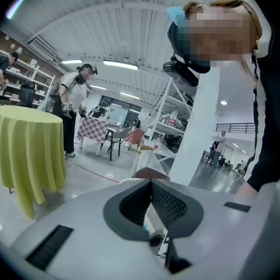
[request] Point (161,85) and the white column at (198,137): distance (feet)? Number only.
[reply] 10.0
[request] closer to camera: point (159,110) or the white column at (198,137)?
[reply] white column at (198,137)
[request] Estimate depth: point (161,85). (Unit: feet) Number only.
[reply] 9.7
